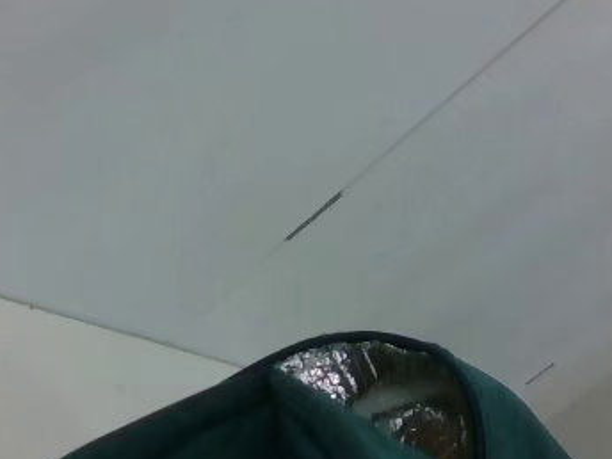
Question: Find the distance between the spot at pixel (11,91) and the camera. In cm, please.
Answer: 42.4

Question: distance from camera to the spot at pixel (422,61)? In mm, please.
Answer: 595

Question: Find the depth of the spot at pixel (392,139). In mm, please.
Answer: 645

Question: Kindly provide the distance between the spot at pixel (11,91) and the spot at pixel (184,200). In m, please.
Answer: 0.151

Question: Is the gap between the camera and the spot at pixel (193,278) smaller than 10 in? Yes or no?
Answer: No.

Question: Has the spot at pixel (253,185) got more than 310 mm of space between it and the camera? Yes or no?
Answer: Yes.

